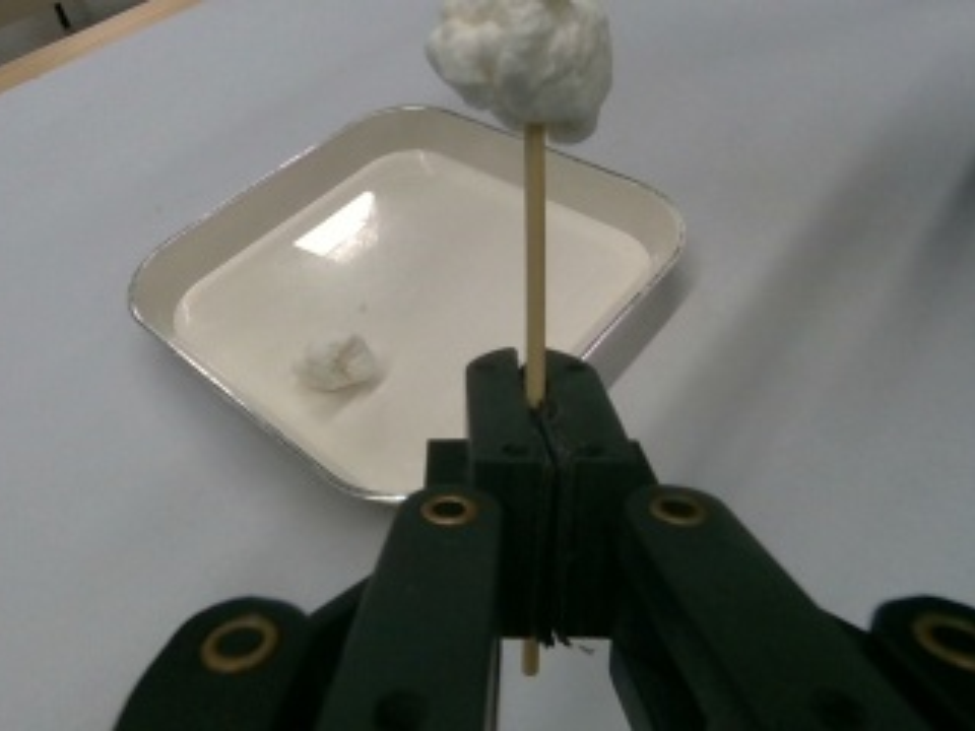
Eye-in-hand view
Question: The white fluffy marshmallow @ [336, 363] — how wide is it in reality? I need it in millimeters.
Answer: About 24 mm

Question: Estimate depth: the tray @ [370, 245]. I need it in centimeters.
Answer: About 25.2 cm

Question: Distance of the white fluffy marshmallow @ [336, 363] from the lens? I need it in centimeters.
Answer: About 20.3 cm

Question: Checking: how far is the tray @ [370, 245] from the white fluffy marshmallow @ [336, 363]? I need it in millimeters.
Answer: About 67 mm

